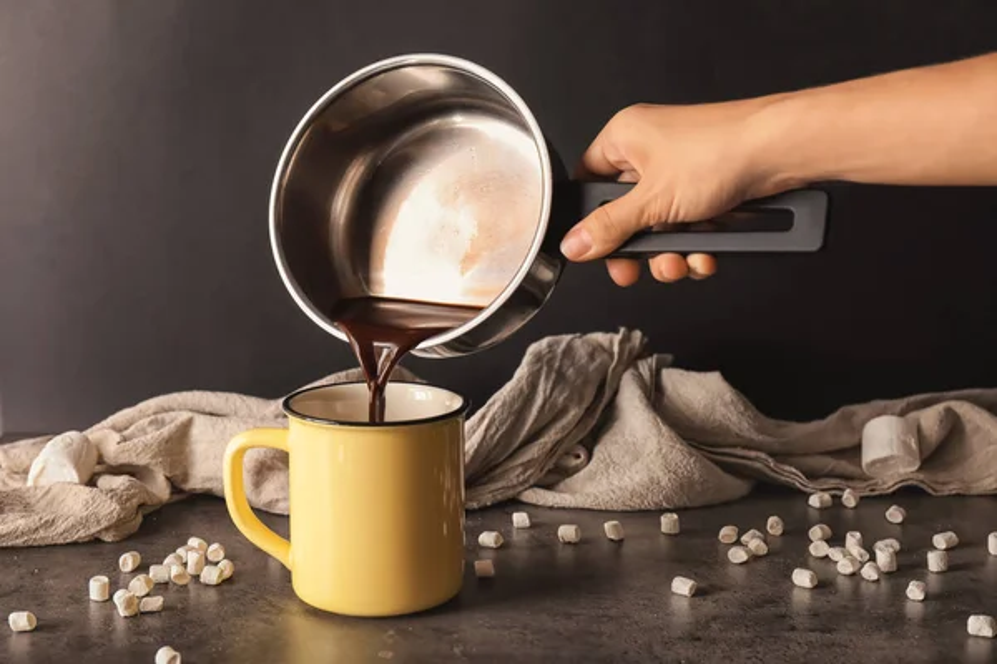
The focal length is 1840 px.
[request] how long is the metal saucepan actually, not in the image
[reply] ~281 millimetres
[request] Compute the real length of the white marshmallow seen at (63, 460).
[reply] ~41 millimetres
[request] Tell me how wide the metal saucepan is.
[reply] ~148 millimetres
[request] Give me the width of the white marshmallow seen at (63, 460), please.
[reply] ~27 millimetres
[request] Can you tell whether the stainless steel pot rim seen at (363, 77) is broader than 180 millimetres? Write 1 for yes and 0 for no.
[reply] 0
